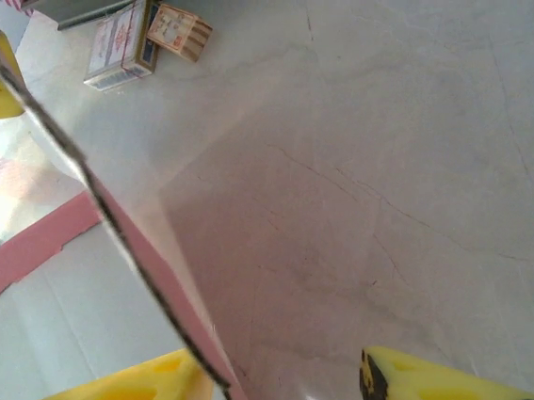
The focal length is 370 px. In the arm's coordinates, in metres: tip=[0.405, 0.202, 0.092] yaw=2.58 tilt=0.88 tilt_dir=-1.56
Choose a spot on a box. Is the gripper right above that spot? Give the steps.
Box: at (123, 56)
Where the gripper would land: (387, 346)
Offset right in the image ≈ -0.197 m
Offset up in the image ≈ 0.225 m
Image right, in the arm's axes = (cos(yaw), sin(yaw)) = (cos(2.58), sin(2.58)) = (-0.846, 0.533)
Image up, in the arm's axes = (-sin(yaw), cos(yaw)) = (-0.533, -0.846)
Move = offset right × image right + offset up × image up = -0.197 × (-0.846, 0.533) + 0.225 × (-0.533, -0.846) = (0.047, -0.295) m
Goal = tip + move = (0.405, 0.202) + (0.047, -0.295) = (0.452, -0.093) m
Distance to move = √(0.047² + (-0.295)²) = 0.299 m
Lined up (within 0.02 m)? 0.299 ≥ 0.02, so no
